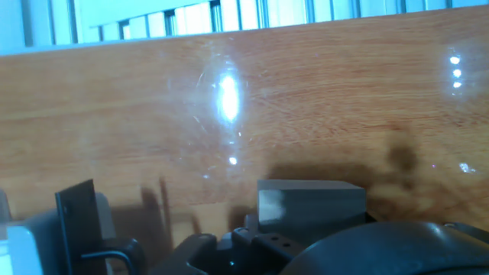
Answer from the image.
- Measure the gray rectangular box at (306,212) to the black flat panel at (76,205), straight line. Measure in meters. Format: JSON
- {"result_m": 0.116}
